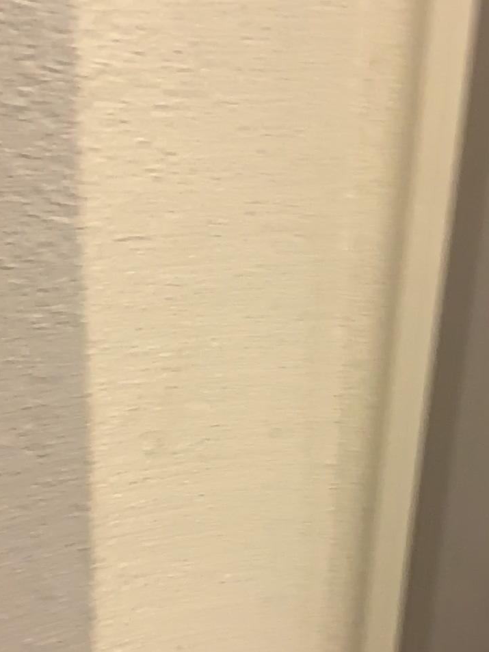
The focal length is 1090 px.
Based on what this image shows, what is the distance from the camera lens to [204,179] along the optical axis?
0.67m

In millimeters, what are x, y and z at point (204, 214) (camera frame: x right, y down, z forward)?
(-25, -69, 685)

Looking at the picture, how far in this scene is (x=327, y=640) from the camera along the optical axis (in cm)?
95

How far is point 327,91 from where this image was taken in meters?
0.76

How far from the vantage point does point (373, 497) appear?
2.96ft

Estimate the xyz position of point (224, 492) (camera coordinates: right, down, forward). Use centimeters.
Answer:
(-1, 12, 76)

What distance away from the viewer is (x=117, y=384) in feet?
2.08

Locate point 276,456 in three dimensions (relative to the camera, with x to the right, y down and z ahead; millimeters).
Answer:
(24, 100, 837)

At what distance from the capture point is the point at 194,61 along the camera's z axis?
0.64 m

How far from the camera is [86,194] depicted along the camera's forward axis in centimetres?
57

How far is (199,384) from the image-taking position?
71cm

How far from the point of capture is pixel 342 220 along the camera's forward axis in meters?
0.81
